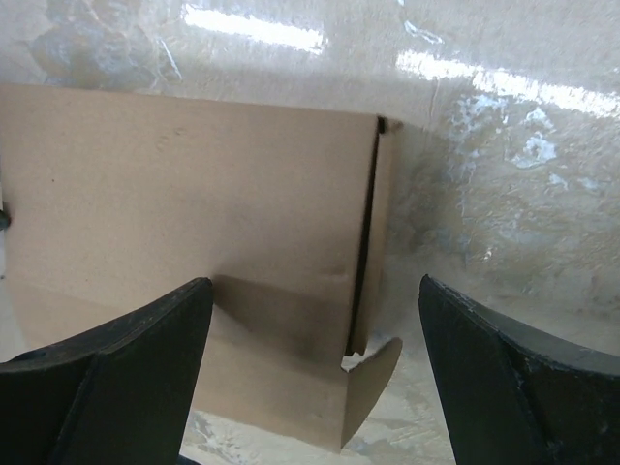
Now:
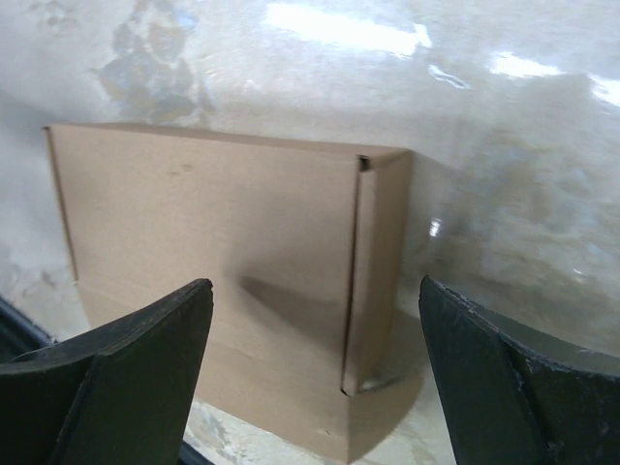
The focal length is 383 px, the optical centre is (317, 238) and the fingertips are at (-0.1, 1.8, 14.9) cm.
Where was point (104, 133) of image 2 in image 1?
[71, 93]
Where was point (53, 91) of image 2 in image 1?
out of view
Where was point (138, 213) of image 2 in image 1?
[111, 185]
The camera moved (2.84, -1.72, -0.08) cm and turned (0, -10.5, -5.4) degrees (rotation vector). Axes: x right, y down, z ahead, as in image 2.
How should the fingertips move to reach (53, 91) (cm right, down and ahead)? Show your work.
Same point in image 1: out of view, so can't triangulate
Depth by eye ≈ 26.9 cm
Right of the camera ≈ -18.9 cm
Down from the camera ≈ -10.5 cm
From the fingertips = (right, down, depth) − fingertips = (-18.9, -10.5, 26.9) − (-0.1, 1.8, 14.9) = (-18.8, -12.3, 12.0) cm
Would the fingertips close on that exact spot? no
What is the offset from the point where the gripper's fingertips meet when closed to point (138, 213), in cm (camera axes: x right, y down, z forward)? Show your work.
Same point in image 1: (111, 185)
Lens distortion: small
Without the rotation = (111, 185) rotated by (0, 10.5, 5.4) degrees = (199, 174)
Parallax in x = 199 − 138 = 61 px
Pixels from centre = 199 − 317 = -118 px
Depth = (focal length × move right − pixels from centre × move ahead) / parallax = (383 × 2.84 − (-118) × (-0.08)) / 61 = (1087.72 − 9.44) / 61 = 1078.28 / 61 = 17.7 cm
Right of the camera = (x − centre x) × depth / focal length = (138 − 317) × 17.7 / 383 = -8.3 cm
Down from the camera = (y − centre y) × depth / focal length = (213 − 238) × 17.7 / 383 = -1.2 cm
From the fingertips = (right, down, depth) − fingertips = (-8.3, -1.2, 17.7) − (-0.1, 1.8, 14.9) = (-8.2, -3.0, 2.8) cm
Would the fingertips close on that exact spot? no
